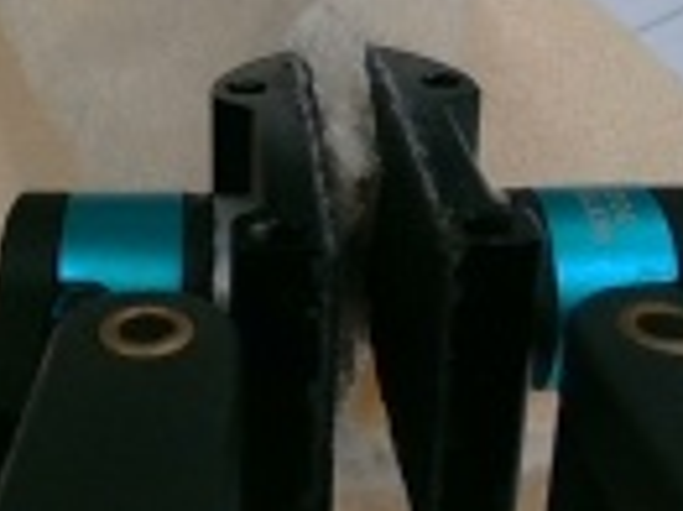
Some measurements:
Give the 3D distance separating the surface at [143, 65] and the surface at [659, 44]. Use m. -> 0.127 metres.
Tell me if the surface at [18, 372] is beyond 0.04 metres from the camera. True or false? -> True.
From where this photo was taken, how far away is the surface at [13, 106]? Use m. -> 0.233 metres.
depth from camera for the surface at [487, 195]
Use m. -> 0.085 metres.
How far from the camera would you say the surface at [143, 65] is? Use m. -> 0.160 metres.
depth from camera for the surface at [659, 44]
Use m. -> 0.242 metres.
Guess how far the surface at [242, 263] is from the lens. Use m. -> 0.080 metres.
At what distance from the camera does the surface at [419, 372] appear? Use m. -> 0.088 metres.
